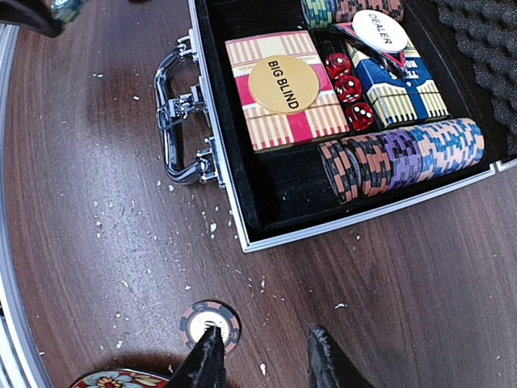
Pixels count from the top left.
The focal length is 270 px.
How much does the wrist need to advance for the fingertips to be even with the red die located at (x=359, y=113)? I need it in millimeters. The forward offset of the red die located at (x=359, y=113) from the gripper's fingertips along the approach axis is 124 millimeters.
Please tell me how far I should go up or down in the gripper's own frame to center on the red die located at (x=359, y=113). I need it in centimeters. In gripper coordinates, the vertical correction needed to align with the red die located at (x=359, y=113) is 7 centimeters up.
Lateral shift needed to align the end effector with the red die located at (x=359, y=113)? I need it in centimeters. The lateral offset of the red die located at (x=359, y=113) from the gripper fingertips is 7 centimeters to the right.
